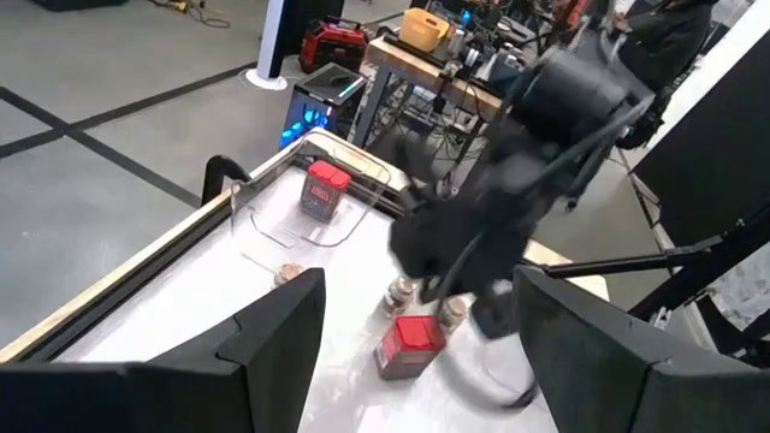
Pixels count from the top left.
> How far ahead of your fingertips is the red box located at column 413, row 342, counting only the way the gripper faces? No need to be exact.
Roughly 29 cm.
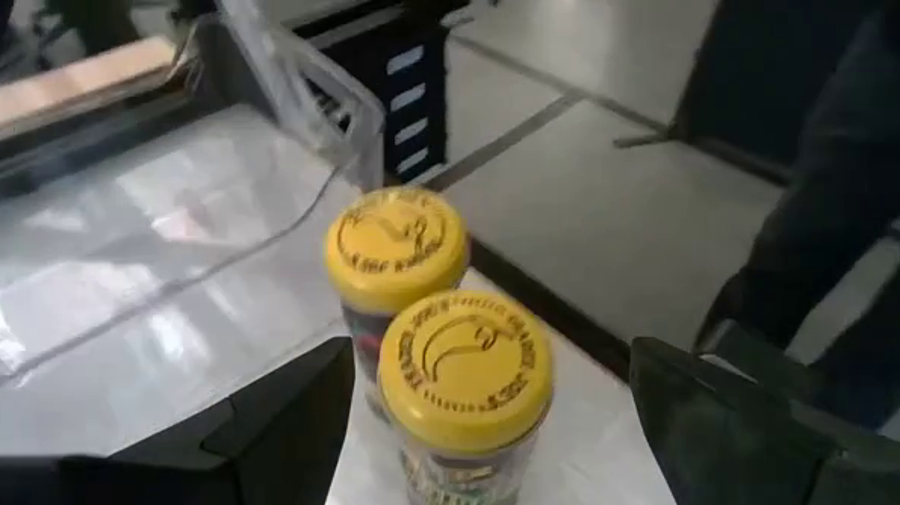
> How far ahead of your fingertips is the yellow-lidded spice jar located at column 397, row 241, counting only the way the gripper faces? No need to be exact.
Roughly 7 cm.
